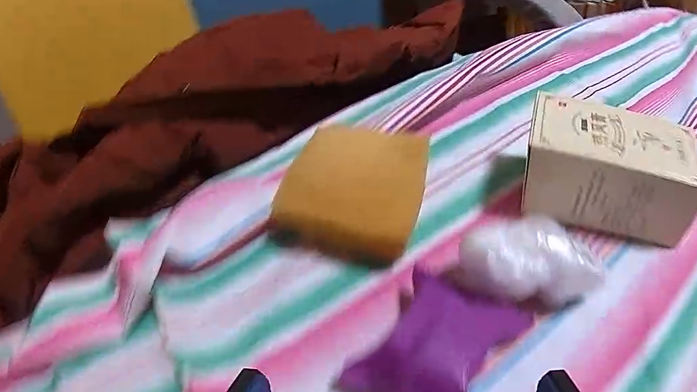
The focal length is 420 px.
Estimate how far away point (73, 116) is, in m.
0.51
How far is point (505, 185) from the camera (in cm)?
23.3
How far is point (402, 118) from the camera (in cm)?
25.3
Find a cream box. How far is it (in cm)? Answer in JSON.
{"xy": [615, 180], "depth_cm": 17.9}
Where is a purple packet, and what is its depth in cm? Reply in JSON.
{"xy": [436, 362], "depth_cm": 14.4}
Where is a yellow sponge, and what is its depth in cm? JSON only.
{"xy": [355, 193], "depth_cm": 18.9}
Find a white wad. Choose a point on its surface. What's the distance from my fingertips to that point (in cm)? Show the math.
Where the fingertips would meet: at (401, 367), depth ≈ 13.1 cm
White wad: at (520, 261), depth ≈ 16.0 cm
Ahead = object depth - fingertip depth = 16.0 - 13.1 = 2.9 cm
Right of the fingertips ≈ 4.7 cm
Down from the fingertips ≈ -3.4 cm
Total distance = sqrt(ahead^2 + right^2 + down^2) = sqrt(2.9^2 + 4.7^2 + (-3.4)^2) = 6.5 cm
